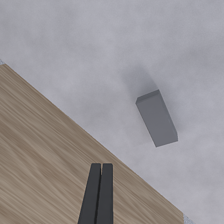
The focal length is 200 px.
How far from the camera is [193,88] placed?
0.24 meters

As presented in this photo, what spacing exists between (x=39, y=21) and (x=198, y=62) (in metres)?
0.20

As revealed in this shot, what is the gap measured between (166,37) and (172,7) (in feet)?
0.10

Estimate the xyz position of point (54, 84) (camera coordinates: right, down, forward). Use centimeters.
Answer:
(-7.8, -3.7, 28.0)

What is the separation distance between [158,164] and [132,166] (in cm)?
3.9

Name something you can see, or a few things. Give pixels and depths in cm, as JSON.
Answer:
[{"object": "block", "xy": [157, 118], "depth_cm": 23.9}]

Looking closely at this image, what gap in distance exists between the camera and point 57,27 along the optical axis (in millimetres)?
247

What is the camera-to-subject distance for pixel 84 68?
0.26 meters

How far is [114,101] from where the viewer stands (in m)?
0.27

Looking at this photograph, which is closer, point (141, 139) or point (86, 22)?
point (86, 22)

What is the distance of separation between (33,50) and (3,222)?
31.7 centimetres

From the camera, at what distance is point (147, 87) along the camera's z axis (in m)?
0.25

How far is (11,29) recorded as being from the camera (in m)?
0.26

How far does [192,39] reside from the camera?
0.22 meters

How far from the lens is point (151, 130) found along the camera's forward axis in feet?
0.81

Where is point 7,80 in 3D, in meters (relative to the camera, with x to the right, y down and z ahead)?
(-0.319, -0.097, 0.635)
